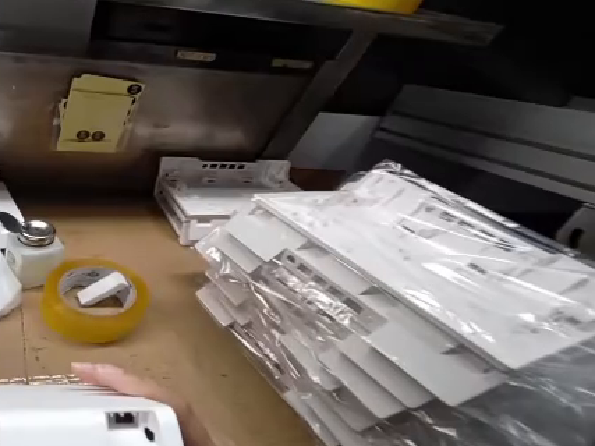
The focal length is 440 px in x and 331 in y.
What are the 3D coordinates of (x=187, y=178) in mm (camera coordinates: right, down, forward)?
(-152, -89, 670)

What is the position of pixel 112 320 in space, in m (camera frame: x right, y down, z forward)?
(-0.174, 0.135, 0.424)

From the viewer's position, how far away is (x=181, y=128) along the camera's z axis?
2.127ft

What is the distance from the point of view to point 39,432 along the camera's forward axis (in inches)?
5.75

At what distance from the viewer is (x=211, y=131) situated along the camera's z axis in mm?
677

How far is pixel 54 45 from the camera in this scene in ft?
1.629

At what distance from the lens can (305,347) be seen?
423 millimetres

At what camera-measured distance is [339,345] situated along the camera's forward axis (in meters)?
0.398

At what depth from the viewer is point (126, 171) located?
2.152 feet

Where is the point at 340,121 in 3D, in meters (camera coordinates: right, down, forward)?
(0.074, -0.255, 0.947)

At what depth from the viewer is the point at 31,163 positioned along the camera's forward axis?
54.7 centimetres

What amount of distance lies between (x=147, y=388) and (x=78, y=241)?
398 mm

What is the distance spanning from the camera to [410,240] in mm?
462
